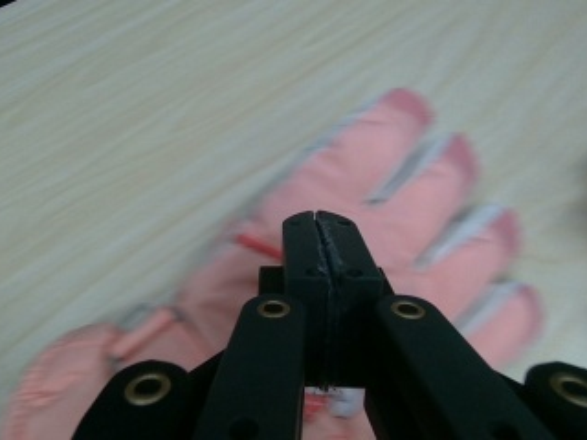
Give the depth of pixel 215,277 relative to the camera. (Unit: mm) I'd say 172 mm.
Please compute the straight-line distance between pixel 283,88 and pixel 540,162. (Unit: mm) It comes to 142 mm.
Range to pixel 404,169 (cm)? 19.6 cm from the camera.
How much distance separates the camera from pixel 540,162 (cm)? It's roughly 20.5 cm from the lens.
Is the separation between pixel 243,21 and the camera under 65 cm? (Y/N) Y
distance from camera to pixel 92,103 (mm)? 228 mm, roughly.
